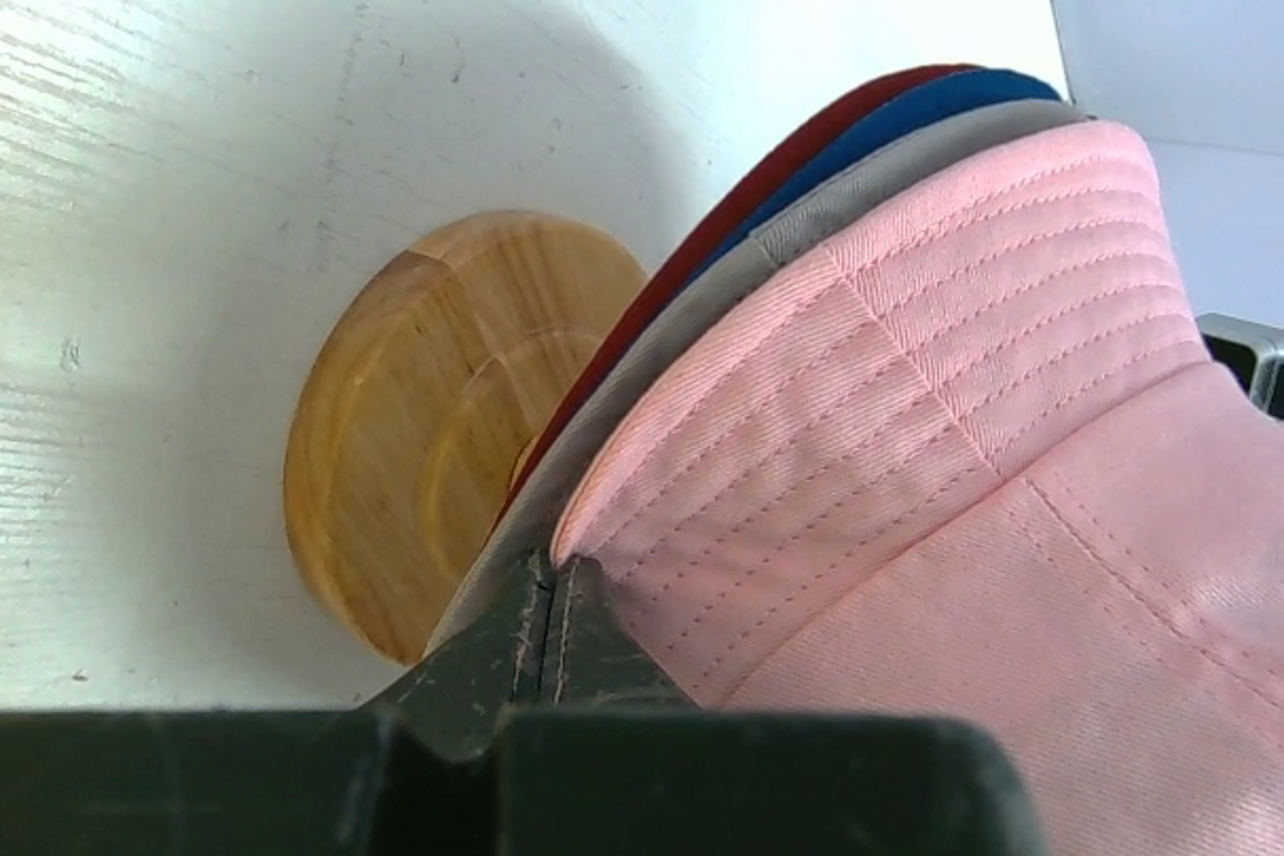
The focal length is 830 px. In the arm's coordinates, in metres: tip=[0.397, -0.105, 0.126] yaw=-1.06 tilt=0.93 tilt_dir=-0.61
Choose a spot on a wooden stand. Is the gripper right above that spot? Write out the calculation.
Wooden stand: pixel (445, 368)
Spot straight below the gripper: (243, 410)
Error right in the picture ≈ 0.051 m
Error up in the picture ≈ 0.000 m
Picture right, in the arm's axes = (cos(yaw), sin(yaw)) = (cos(-1.06), sin(-1.06)) = (0.489, -0.872)
Picture up, in the arm's axes = (-sin(yaw), cos(yaw)) = (0.872, 0.489)
Move = error right · picture right + error up · picture up = 0.051 · (0.489, -0.872) + 0.000 · (0.872, 0.489) = (0.025, -0.044) m
New position = tip + move = (0.397, -0.105) + (0.025, -0.044) = (0.422, -0.149) m
Distance to move = √(0.025² + (-0.044)²) = 0.051 m
Lined up (within 0.02 m)? 0.051 ≥ 0.02, so no
